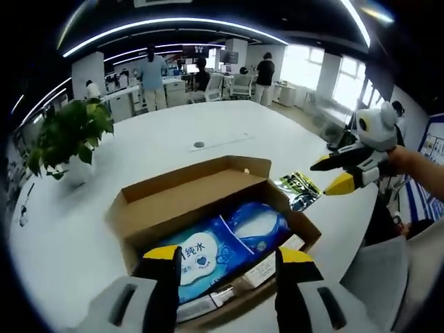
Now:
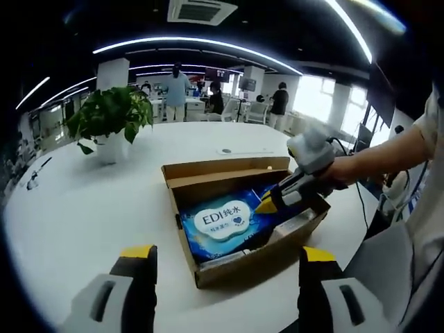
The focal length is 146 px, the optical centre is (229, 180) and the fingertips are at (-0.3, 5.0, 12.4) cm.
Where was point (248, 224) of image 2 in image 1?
[215, 264]
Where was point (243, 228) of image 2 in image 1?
[209, 271]
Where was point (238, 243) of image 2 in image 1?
[204, 288]
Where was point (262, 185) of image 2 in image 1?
[233, 207]
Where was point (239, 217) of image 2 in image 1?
[204, 257]
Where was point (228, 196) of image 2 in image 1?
[191, 229]
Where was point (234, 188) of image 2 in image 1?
[197, 217]
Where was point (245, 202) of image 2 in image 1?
[211, 233]
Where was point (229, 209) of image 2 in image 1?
[192, 247]
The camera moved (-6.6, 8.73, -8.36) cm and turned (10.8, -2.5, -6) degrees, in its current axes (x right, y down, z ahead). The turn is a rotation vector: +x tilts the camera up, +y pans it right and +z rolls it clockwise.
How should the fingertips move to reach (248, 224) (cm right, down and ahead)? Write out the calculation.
Match in image 1: (215, 264)
Lens distortion: too large to triangulate
Estimated depth ≈ 26.0 cm
Right of the camera ≈ 3.6 cm
Down from the camera ≈ 8.0 cm
Offset = (right, down, depth) - fingertips = (3.6, 8.0, 26.0) - (-0.3, 5.0, 12.4) = (3.9, 3.0, 13.6) cm
Between the fingers? no
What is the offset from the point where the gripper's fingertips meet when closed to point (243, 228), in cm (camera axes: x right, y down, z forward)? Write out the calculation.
Match in image 1: (209, 271)
Lens distortion: too large to triangulate
Estimated depth ≈ 25.2 cm
Right of the camera ≈ 2.6 cm
Down from the camera ≈ 8.5 cm
Offset = (right, down, depth) - fingertips = (2.6, 8.5, 25.2) - (-0.3, 5.0, 12.4) = (2.9, 3.5, 12.8) cm
Between the fingers? no
